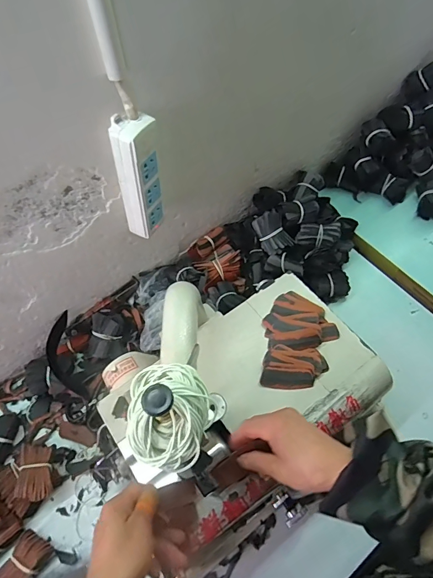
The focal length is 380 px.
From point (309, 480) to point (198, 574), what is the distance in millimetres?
274

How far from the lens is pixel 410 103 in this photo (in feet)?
2.516

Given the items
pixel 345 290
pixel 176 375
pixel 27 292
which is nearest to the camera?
pixel 176 375

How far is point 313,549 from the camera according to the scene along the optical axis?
1.701 feet

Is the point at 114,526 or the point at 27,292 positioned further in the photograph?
the point at 27,292

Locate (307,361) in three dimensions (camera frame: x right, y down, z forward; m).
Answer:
(0.119, 0.094, 0.497)

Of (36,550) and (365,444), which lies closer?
(365,444)

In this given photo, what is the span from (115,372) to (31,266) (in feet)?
0.598

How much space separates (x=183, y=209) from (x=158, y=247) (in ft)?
0.277

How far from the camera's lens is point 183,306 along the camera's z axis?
0.440 meters

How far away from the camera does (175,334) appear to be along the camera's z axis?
41.9 cm

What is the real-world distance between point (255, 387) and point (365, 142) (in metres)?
0.566

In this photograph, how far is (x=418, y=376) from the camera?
2.099 feet

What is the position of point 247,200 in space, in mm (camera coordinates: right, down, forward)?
(61, -173, 739)

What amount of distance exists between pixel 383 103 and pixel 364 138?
0.107m

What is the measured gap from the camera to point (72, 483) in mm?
583

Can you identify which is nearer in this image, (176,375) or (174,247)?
(176,375)

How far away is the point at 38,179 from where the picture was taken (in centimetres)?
43.9

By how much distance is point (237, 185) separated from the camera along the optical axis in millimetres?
682

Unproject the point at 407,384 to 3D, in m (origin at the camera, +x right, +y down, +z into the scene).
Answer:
(0.321, 0.160, 0.635)

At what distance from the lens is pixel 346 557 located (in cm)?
50.7

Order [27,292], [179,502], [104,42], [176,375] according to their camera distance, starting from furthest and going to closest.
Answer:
[27,292], [179,502], [104,42], [176,375]

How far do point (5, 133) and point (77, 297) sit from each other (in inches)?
11.52
